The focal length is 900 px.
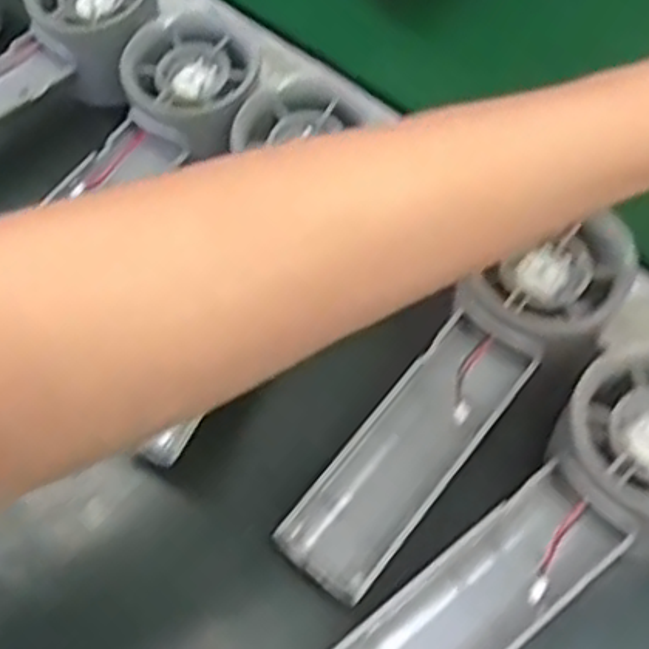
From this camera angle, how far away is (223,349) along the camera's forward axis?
0.221m

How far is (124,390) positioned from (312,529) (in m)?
0.117

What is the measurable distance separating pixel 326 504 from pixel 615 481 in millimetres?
93

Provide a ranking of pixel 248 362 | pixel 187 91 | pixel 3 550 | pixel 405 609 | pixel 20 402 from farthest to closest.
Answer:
1. pixel 187 91
2. pixel 3 550
3. pixel 405 609
4. pixel 248 362
5. pixel 20 402

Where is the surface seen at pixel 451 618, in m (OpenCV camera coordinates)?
(0.040, 0.093, 0.299)

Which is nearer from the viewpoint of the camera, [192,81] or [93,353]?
[93,353]

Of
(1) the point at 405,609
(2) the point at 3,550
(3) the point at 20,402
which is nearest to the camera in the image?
(3) the point at 20,402

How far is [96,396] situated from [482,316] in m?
0.162

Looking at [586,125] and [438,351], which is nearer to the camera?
[586,125]

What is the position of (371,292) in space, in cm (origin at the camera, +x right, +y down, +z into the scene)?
(1.2, -0.9, 24.0)

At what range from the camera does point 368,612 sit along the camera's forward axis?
29.2 centimetres

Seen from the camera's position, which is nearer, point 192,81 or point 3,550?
point 3,550

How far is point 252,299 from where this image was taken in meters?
0.218

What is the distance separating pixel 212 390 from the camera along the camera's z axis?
23.0 centimetres

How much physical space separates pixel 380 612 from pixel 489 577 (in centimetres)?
3.8

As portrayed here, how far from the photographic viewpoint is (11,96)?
389 mm

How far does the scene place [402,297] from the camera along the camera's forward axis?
0.253 m

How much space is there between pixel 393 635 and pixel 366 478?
0.052m

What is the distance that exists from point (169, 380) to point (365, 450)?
0.119 meters

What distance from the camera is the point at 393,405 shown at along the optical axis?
327 mm

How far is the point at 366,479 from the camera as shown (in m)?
0.319

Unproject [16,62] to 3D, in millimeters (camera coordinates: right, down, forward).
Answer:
(-141, -120, 396)

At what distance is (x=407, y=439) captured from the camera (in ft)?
1.074
